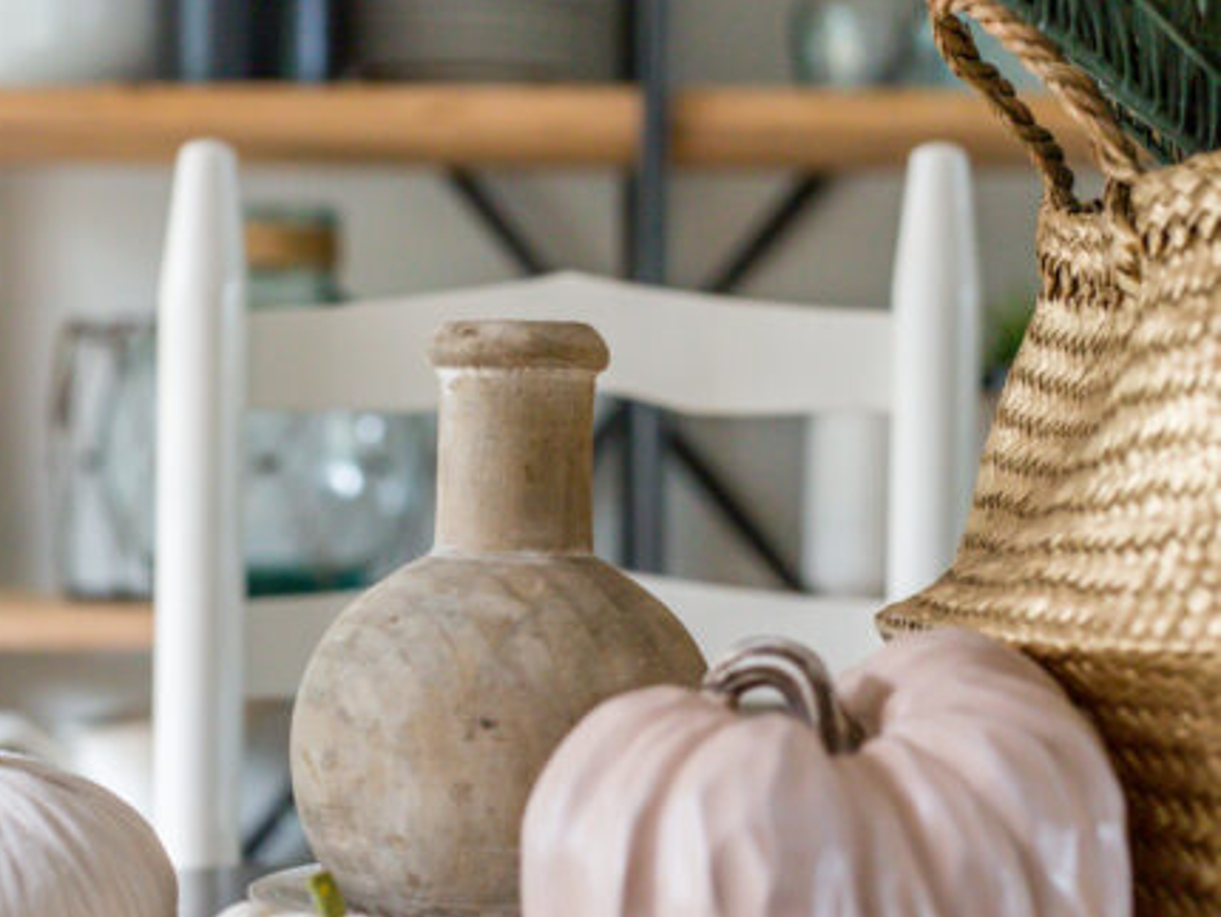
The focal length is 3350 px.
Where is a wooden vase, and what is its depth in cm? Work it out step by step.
Pixel: (478, 640)
Edges: (393, 912), (575, 327)
Size in the image = √((575 - 393)² + (912 - 327)²) = 613 px
Actual size ≈ 20.0 cm
Depth = focal length × actual size / size in the image = 3350 × 20.0 / 613 = 109.3 cm
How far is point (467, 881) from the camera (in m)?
1.091
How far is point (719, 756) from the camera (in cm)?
99.3
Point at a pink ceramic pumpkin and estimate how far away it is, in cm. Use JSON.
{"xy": [830, 892], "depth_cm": 97.6}
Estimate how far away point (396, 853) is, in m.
1.090
